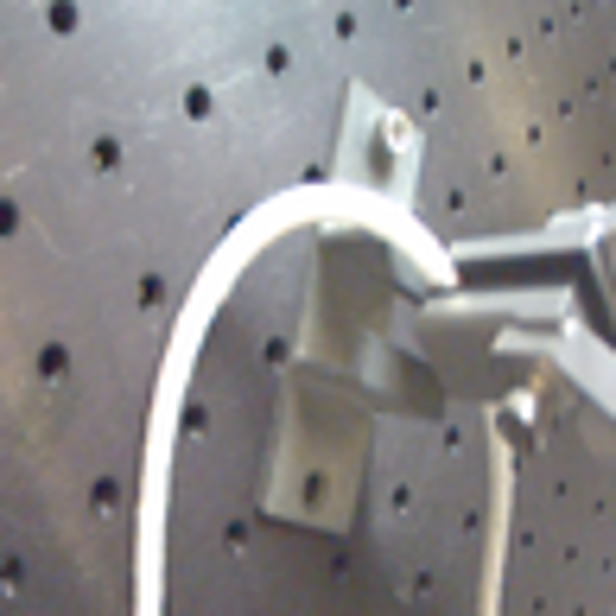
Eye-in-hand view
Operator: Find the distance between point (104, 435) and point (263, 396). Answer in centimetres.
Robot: They're about 4.0 centimetres apart.
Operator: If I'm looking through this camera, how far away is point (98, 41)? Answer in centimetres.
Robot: Approximately 13.3 centimetres.
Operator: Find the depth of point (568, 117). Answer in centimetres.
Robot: 24.2 centimetres from the camera.
